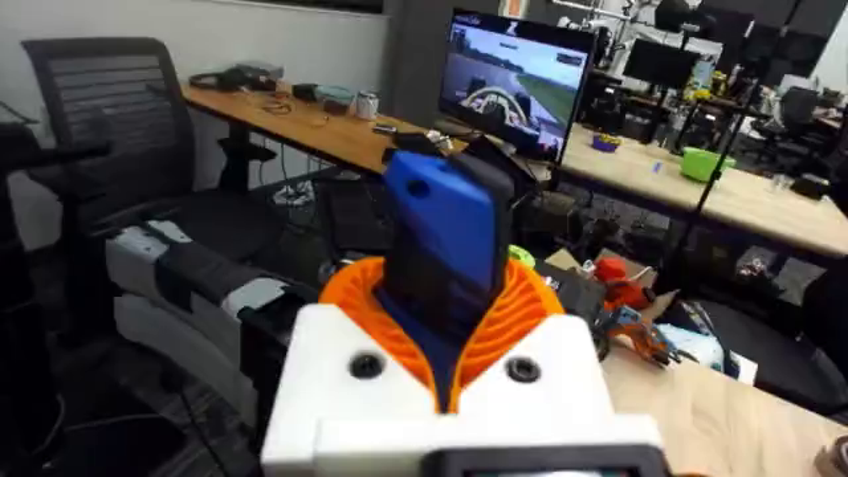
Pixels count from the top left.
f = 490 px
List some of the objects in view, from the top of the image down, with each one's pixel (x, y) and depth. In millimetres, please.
- computer monitor: [652, 62], 4917 mm
- computer monitor: [517, 82], 1435 mm
- black mesh office chair: [126, 93], 1557 mm
- white can: [366, 104], 1914 mm
- black mesh office chair: [786, 139], 5807 mm
- green plastic bin: [698, 164], 2285 mm
- red plastic object: [611, 269], 1166 mm
- red plastic object: [626, 293], 1091 mm
- orange pliers: [648, 342], 774 mm
- black mesh office chair: [803, 361], 1699 mm

